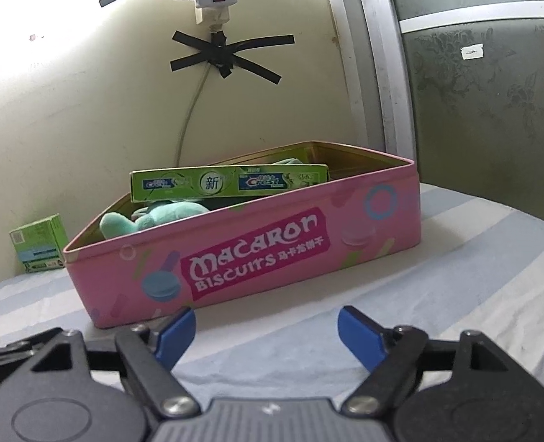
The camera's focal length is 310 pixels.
1. Can you see the green toothpaste box? Reply YES or NO.
YES.
2. Camera distance of the small green box @ x=39, y=242, in cm? No need to be exact.
37 cm.
